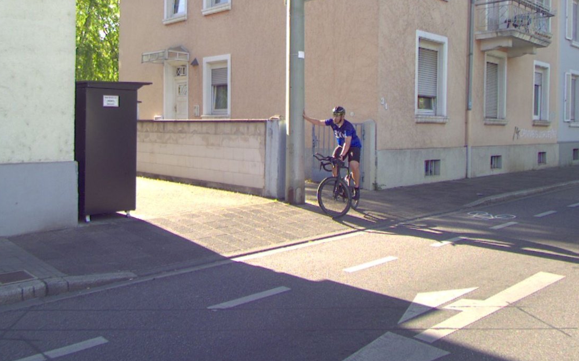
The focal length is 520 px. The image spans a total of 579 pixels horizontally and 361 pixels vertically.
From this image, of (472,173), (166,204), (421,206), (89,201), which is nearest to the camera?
(89,201)

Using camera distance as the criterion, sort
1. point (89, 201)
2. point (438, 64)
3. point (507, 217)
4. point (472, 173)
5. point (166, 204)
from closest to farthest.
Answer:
point (89, 201) → point (166, 204) → point (507, 217) → point (438, 64) → point (472, 173)

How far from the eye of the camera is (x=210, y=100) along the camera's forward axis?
16.6 meters

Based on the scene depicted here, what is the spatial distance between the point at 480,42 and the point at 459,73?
166 centimetres

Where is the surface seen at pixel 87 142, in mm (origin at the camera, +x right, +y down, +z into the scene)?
(-2825, -497, 6963)

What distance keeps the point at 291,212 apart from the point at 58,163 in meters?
3.89

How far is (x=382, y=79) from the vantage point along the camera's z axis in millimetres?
12557

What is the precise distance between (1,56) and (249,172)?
549 centimetres

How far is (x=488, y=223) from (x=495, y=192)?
3.90 meters

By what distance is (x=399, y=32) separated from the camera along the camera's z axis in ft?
42.4

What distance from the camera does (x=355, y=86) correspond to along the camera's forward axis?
12.9 m

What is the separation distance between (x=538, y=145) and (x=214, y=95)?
465 inches

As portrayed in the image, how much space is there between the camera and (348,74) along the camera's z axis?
42.6ft

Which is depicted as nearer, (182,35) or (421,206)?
(421,206)

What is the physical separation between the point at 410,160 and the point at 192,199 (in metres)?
6.44

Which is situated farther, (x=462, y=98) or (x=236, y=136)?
(x=462, y=98)

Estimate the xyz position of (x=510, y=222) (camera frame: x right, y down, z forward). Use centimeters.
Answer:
(353, 62, 935)

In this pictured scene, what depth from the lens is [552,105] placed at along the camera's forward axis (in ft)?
70.0

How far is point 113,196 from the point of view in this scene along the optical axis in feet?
24.1

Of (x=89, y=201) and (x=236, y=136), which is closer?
(x=89, y=201)

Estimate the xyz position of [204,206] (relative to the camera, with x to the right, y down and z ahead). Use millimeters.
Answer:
(-1428, 426, 8710)

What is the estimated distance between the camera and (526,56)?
19032 millimetres

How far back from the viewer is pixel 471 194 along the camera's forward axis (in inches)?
484
